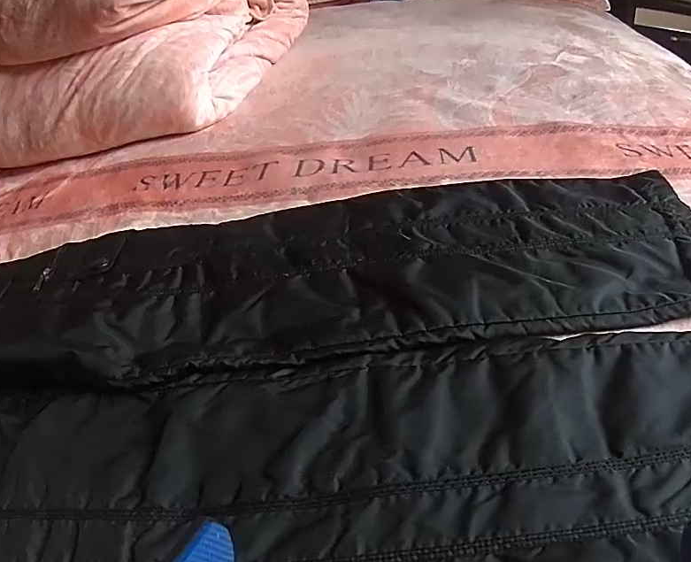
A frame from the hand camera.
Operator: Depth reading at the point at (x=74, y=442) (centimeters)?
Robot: Maybe 34.0 cm.
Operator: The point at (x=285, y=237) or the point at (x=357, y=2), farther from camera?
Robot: I think the point at (x=357, y=2).
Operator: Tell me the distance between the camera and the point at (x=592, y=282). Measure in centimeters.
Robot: Approximately 38.1 cm.
